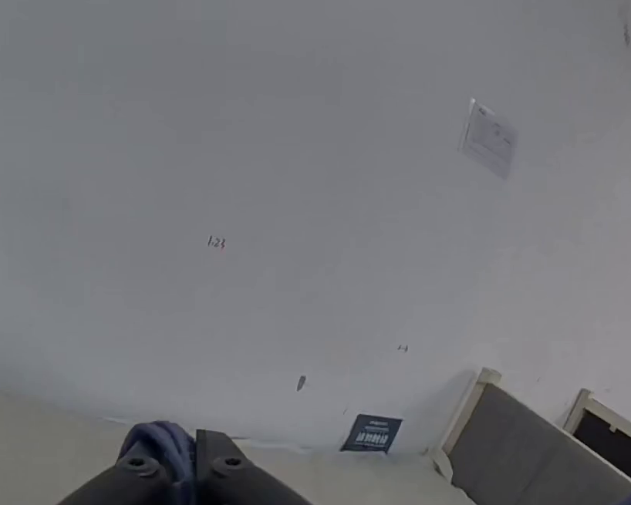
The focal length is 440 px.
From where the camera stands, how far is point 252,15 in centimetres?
88.2

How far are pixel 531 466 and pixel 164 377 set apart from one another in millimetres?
988

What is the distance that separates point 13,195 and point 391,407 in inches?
45.10

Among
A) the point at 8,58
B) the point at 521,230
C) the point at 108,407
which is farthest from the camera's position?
the point at 521,230

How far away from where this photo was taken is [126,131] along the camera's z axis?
825 millimetres

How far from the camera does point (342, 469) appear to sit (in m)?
1.082

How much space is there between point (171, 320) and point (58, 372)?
298mm

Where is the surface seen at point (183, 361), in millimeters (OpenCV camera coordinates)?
(-298, 259, 973)

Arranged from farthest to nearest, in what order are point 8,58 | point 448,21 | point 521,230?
1. point 521,230
2. point 448,21
3. point 8,58

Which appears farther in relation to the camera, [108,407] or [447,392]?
[447,392]

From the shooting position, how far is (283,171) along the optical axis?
979mm

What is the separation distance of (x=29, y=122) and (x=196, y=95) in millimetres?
361

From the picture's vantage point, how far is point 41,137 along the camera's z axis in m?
0.754

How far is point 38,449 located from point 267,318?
0.585m

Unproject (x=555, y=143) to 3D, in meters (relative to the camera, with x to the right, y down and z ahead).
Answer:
(0.816, -0.341, 1.334)

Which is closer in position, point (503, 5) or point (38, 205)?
point (38, 205)

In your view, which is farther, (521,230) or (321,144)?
(521,230)

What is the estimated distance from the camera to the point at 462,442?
127.2 cm

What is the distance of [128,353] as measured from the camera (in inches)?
36.08

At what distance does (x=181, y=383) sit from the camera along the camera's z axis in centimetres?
98.2

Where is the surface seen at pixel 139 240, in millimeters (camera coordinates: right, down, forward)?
(-372, -24, 879)

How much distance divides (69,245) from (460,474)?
1257 millimetres

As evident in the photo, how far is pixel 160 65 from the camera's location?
2.708 feet
